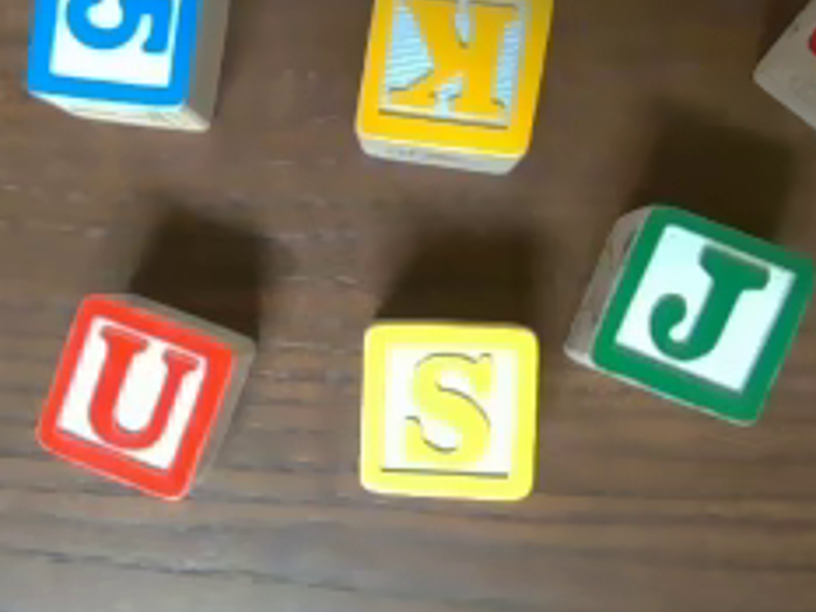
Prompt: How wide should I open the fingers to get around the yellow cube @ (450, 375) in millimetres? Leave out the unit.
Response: 29

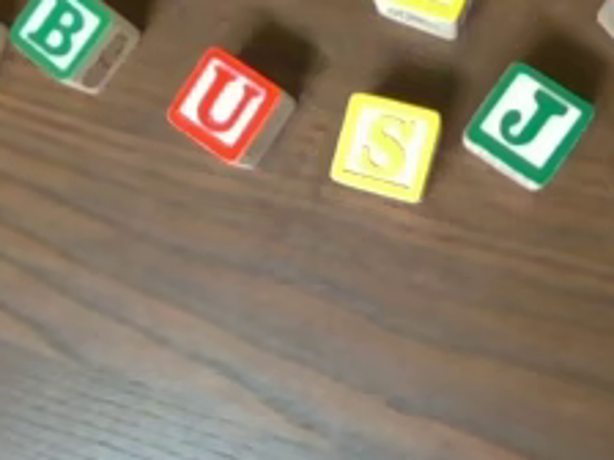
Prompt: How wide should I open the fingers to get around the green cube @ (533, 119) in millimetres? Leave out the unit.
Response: 30

